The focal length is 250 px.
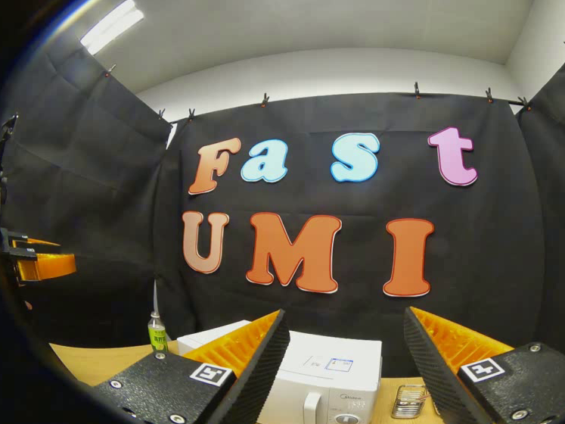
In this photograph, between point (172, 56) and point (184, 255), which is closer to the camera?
point (184, 255)

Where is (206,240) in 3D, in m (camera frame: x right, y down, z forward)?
(-0.332, 0.137, 0.999)

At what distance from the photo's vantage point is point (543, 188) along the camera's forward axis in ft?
1.59

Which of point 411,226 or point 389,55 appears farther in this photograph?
point 389,55

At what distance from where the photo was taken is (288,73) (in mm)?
1821

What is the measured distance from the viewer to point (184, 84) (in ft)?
6.72

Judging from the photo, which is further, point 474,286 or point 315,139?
point 315,139

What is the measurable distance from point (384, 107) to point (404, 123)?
12.7 centimetres

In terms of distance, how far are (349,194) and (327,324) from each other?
515 millimetres

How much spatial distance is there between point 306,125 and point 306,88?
1084 millimetres

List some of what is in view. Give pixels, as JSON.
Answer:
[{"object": "white box-shaped microwave oven", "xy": [326, 395]}]

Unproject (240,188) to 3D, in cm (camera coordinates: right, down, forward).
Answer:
(-17.9, -10.6, 98.9)

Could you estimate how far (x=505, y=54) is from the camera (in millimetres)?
1037

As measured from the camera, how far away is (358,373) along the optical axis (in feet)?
1.15

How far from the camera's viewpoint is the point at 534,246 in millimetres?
473

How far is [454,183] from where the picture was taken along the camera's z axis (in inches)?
26.23

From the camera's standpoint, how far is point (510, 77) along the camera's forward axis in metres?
1.12

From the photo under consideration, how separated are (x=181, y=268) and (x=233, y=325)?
0.52 metres
